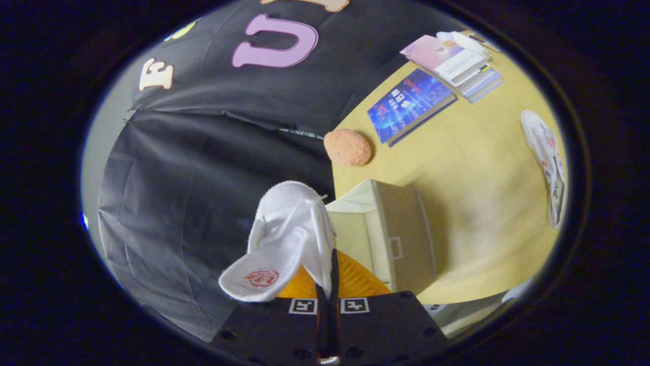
Query: The yellow table at [457, 167] — depth?
Result: ~0.275 m
Query: Pixel [443, 86] — depth?
Result: ~0.250 m
Query: Pixel [463, 140] — depth?
Result: ~0.258 m
Query: The beige storage box at [401, 229] — depth?
Result: ~0.257 m
Query: The blue book at [409, 104] — depth?
Result: ~0.352 m
Query: Pixel [358, 237] — depth?
Result: ~0.439 m
Query: how far away is pixel [355, 265] from the camera in this shot
Result: ~0.113 m
Query: What is the distance between the camera and pixel [351, 200]?
Result: ~0.356 m
